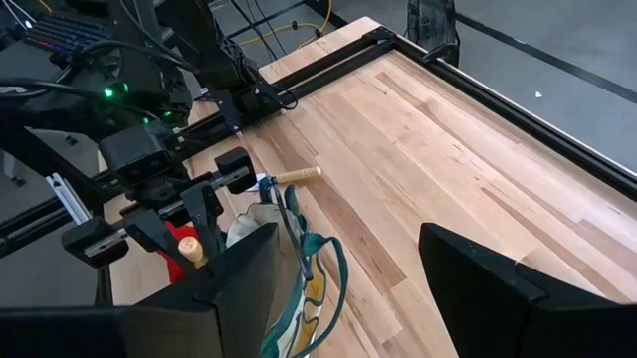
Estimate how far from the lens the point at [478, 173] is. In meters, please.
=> 0.517 m
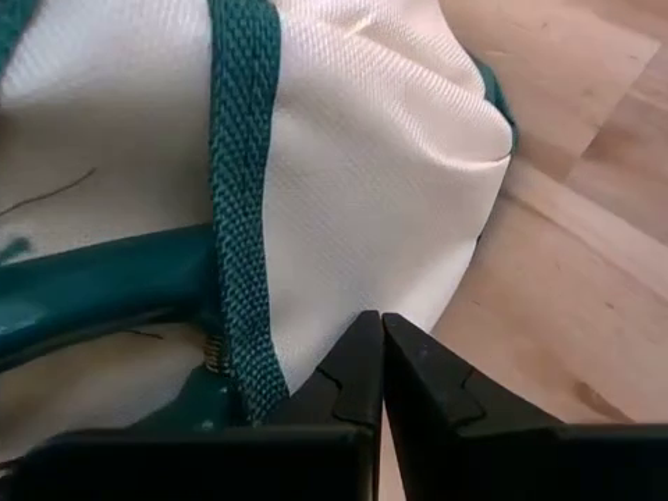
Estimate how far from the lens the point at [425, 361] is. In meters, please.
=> 0.077 m
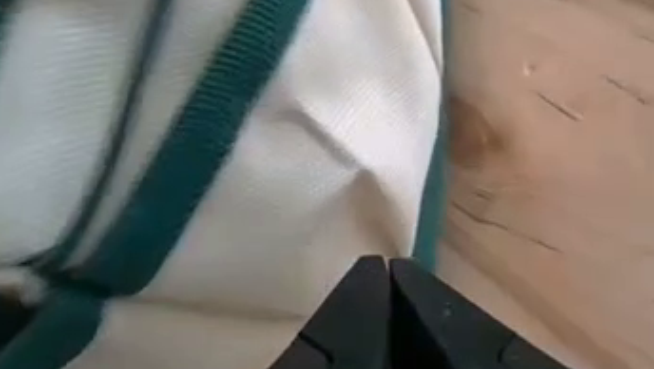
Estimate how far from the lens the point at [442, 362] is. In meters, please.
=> 0.070 m
